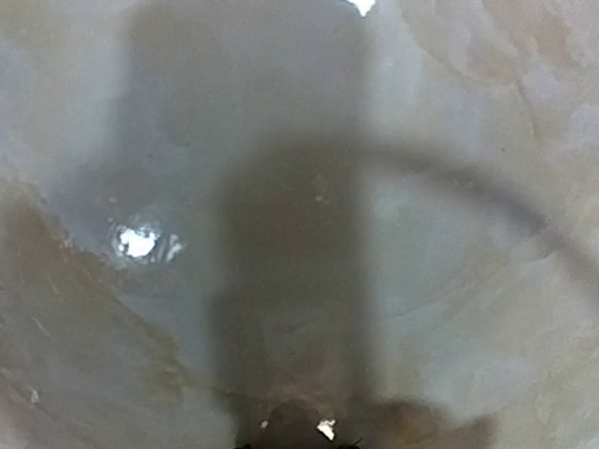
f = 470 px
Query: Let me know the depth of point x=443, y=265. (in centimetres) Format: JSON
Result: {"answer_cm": 7.7}
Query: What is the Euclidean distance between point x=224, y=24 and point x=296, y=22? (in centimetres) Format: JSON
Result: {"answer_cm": 1.0}
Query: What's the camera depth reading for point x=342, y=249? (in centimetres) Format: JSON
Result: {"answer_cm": 7.6}
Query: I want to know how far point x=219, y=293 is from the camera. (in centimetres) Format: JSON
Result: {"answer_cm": 7.9}
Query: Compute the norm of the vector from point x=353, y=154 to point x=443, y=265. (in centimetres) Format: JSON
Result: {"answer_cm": 2.5}
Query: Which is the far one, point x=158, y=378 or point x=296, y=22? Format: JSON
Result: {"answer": "point x=158, y=378"}
